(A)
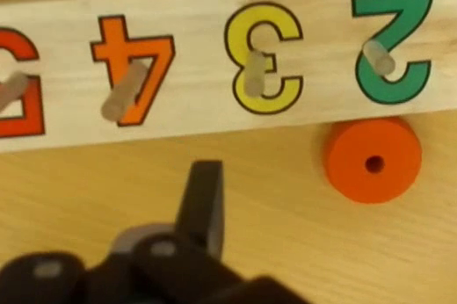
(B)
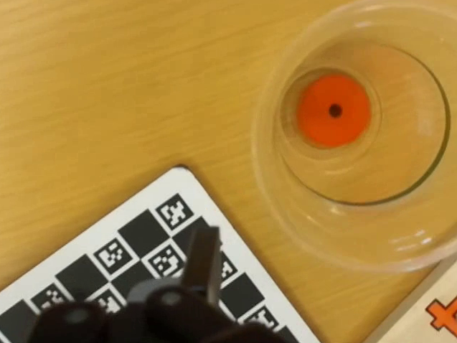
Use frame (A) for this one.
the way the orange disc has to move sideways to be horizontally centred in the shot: left.
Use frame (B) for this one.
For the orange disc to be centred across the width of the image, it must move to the left.
